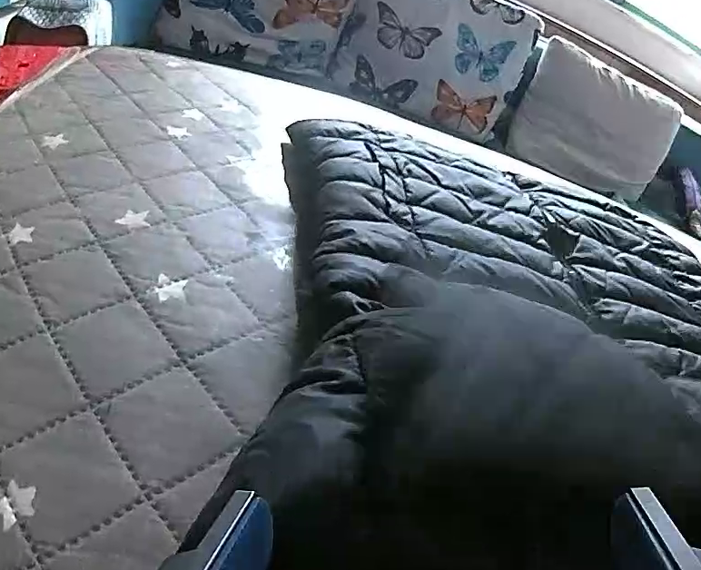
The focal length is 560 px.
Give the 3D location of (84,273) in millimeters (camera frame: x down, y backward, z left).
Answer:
(-10, -300, 157)

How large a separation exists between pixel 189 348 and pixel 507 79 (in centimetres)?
177.4

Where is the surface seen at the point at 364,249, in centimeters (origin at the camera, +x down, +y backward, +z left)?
(-2.1, -32.2, -0.8)

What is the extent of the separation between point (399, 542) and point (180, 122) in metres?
0.43

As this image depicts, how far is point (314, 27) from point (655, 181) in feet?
4.70

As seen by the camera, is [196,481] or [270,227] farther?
[270,227]

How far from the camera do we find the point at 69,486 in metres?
0.20

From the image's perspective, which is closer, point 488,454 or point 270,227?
point 488,454

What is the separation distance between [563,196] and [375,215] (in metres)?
0.30

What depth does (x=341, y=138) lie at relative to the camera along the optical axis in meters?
0.46

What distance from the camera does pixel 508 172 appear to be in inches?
22.99

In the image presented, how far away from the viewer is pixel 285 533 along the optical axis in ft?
0.50

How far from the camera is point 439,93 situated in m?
1.76

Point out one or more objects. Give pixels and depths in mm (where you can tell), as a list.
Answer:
- black quilted puffer jacket (512,280)
- white pillow (594,125): 1812 mm
- grey star-patterned mattress (13,261): 288 mm

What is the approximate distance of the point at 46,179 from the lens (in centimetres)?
35.7

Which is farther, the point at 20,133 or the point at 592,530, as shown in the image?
the point at 20,133

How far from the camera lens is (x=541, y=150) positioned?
6.070ft

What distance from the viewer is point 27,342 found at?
250mm
